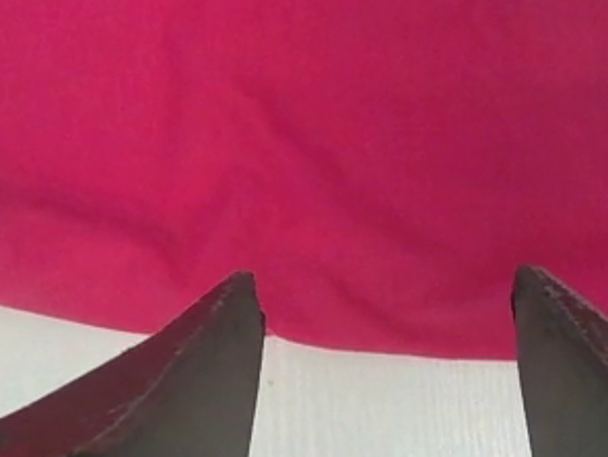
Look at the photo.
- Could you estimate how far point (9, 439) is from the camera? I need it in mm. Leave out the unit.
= 79
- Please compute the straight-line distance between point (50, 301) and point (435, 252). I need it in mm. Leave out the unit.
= 167
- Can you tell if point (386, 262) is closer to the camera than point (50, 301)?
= Yes.
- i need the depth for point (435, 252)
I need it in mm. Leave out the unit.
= 298
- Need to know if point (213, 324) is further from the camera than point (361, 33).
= No.
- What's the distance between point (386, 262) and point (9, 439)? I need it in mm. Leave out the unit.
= 234
